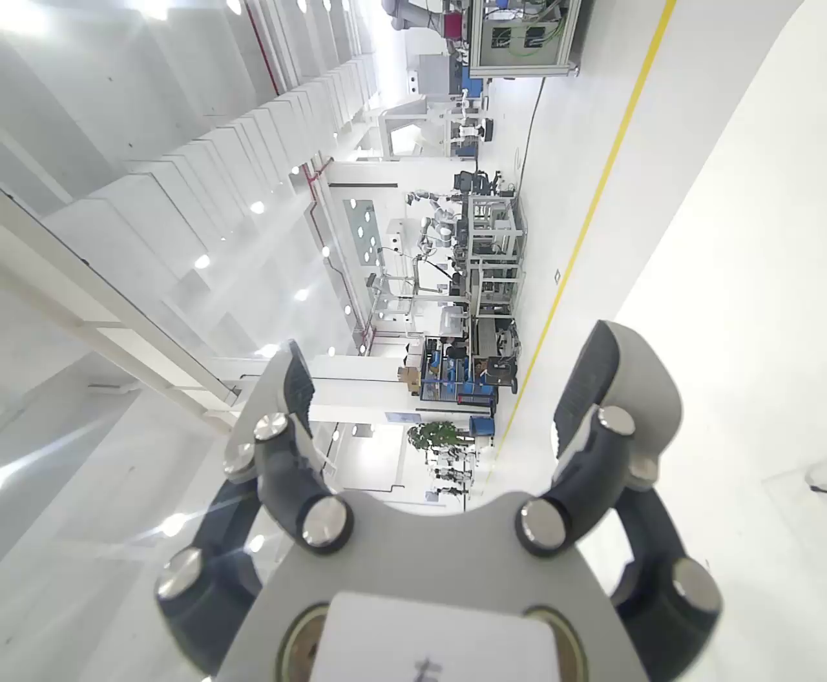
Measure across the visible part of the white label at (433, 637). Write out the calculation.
Real span ~ 3.5 cm
Edges: (322, 637), (553, 637)
Apparent span = 553 - 322 = 231 px
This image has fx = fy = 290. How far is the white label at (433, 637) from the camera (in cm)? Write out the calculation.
Depth = focal length * real span / apparent span = 290 * 3.5 / 231 = 4.4 cm
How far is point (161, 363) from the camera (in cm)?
341.5
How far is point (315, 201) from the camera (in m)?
5.616
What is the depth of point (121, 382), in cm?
382.5
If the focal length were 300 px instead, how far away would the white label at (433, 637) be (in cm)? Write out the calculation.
Depth = focal length * real span / apparent span = 300 * 3.5 / 231 = 4.5 cm
